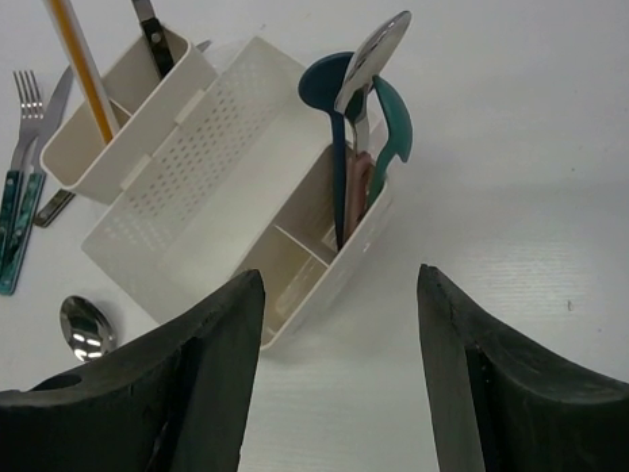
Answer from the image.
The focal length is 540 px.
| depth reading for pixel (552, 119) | 41.9 cm. |
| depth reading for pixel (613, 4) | 42.5 cm. |
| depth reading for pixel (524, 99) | 42.9 cm. |
